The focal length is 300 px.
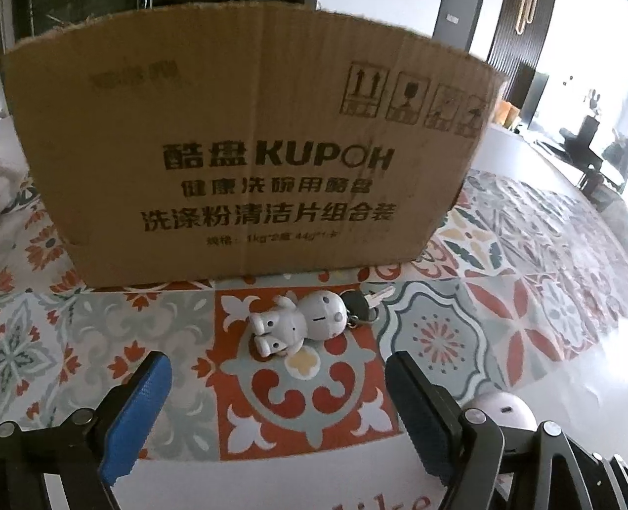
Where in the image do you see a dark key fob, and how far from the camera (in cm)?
(361, 306), 17.8 cm

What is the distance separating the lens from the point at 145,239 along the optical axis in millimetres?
136

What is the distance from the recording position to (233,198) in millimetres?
134

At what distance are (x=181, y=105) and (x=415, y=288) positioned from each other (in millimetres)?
183

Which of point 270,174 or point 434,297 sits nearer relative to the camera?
point 270,174

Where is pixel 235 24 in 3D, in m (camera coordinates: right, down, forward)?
(-0.023, -0.077, 0.077)

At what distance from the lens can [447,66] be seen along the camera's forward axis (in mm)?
105

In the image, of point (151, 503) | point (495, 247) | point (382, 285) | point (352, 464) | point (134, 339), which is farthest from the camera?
point (495, 247)

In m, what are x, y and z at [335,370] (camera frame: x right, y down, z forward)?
(0.013, 0.062, 0.156)

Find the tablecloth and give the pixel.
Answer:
(10, 343)

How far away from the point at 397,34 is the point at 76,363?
8.71 inches

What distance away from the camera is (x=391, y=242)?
0.629 feet

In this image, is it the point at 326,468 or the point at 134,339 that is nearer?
the point at 326,468

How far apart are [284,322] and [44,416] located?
5.73 inches

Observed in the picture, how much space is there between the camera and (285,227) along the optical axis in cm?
15.8

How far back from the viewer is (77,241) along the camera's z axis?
0.400ft

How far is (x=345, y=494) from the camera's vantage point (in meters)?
0.111

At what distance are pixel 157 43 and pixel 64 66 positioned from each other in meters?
0.036

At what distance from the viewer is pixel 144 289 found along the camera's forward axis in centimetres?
16.5
